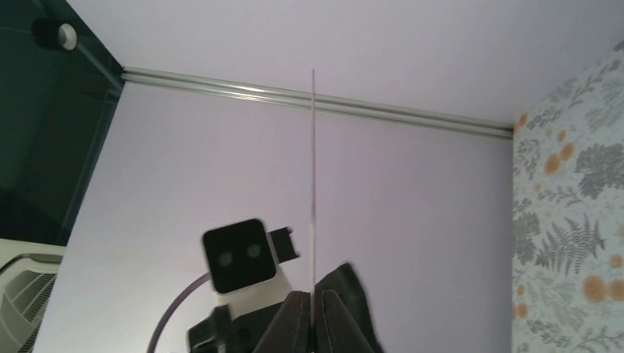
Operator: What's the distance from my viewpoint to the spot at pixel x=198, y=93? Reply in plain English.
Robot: It's roughly 818 mm from the lens.
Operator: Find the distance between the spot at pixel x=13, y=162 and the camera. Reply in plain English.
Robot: 1648 mm.
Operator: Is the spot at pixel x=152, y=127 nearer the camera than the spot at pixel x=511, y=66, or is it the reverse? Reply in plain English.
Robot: Looks like the spot at pixel x=511, y=66.
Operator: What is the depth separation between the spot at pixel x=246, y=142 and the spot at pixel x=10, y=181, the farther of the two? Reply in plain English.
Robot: Roughly 848 mm farther from the camera.
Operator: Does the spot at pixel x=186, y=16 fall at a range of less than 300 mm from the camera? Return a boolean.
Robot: False
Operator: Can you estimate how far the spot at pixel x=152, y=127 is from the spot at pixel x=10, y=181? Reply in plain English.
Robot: The distance is about 1390 mm.
